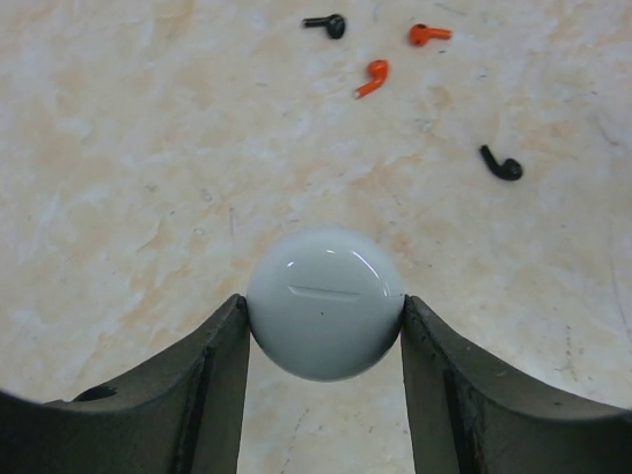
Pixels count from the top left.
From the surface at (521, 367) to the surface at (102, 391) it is 24.6 centimeters.
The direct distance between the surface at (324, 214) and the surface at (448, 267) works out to 8.5 centimeters.
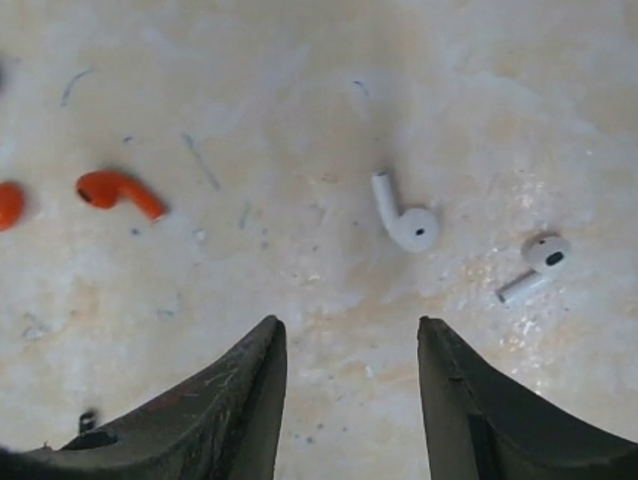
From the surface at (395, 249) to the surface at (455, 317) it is 3.5 centimeters.
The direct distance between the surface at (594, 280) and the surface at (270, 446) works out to 14.6 centimeters.
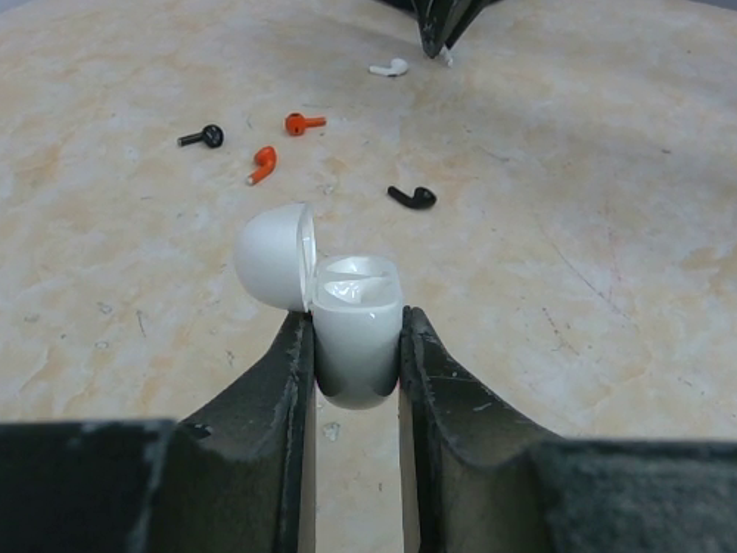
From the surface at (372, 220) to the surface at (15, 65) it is 36.7 centimeters.
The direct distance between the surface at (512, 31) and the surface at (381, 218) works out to 28.7 centimeters.
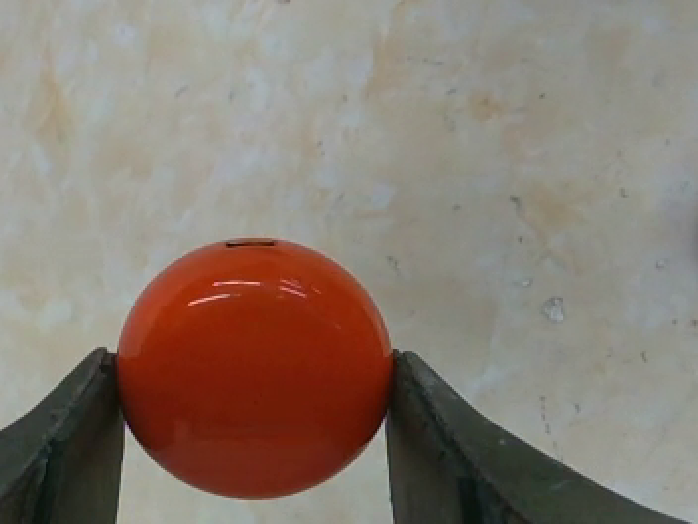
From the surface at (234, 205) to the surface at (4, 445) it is 27.2 centimeters.
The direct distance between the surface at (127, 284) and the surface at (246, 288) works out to 27.3 centimeters.
